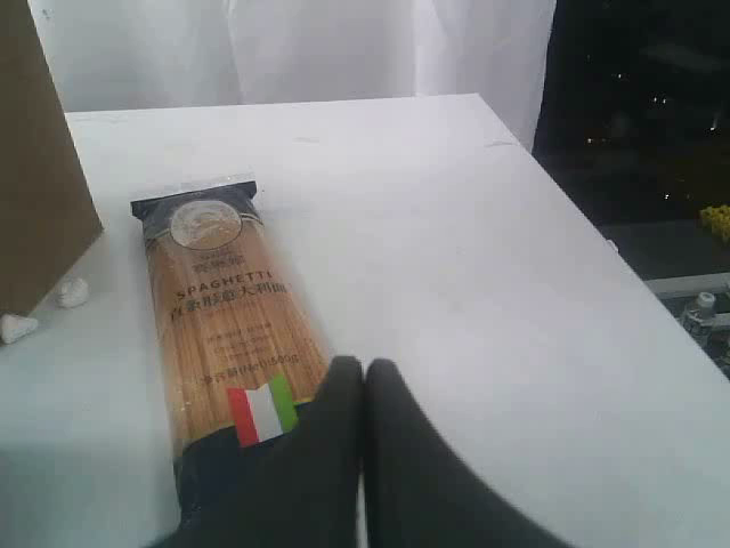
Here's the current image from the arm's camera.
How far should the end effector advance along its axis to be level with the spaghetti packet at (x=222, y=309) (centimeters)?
20.7
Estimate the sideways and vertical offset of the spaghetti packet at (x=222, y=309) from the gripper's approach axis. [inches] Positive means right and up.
(-3.3, -3.2)
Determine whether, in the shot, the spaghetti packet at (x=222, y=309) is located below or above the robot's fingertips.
above
